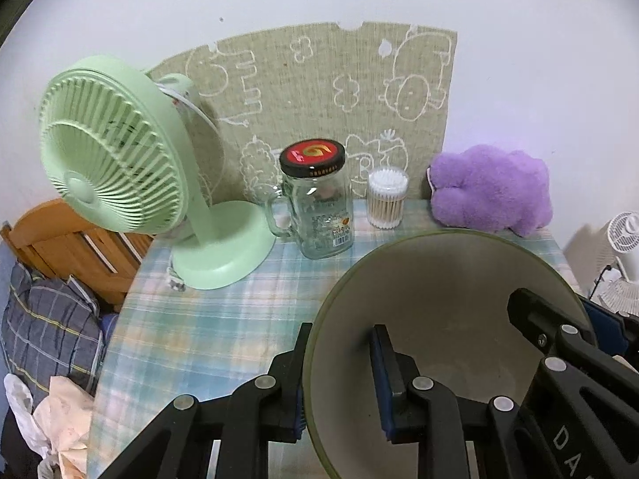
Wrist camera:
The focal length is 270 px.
How far should the purple plush @ x=489, y=200 move left/right, up/down and forward/back, in the camera's frame, to reach where the jar @ x=319, y=204 is?
(A) right by 23.4 centimetres, then down by 2.5 centimetres, then back by 4.9 centimetres
(B) right by 23.4 centimetres, then up by 2.5 centimetres, then back by 4.9 centimetres
(C) left by 23.4 centimetres, then down by 2.5 centimetres, then back by 4.9 centimetres
(D) left by 23.4 centimetres, then up by 2.5 centimetres, then back by 4.9 centimetres
(C) left by 23.4 centimetres, then down by 2.5 centimetres, then back by 4.9 centimetres
Is the swab tub @ x=388, y=200 too wide to fit in a gripper that opens to 3 centimetres?
(A) No
(B) Yes
(B) Yes
hey, quick one: if someone slid the jar @ x=319, y=204 over to the green-rimmed bowl @ x=449, y=306, would it be getting closer to the camera or farther from it?
(A) farther
(B) closer
(B) closer
Judging by the photo, is the green-rimmed bowl @ x=449, y=306 more to the left or more to the right than the jar @ x=319, y=204?
(A) right
(B) left
(A) right
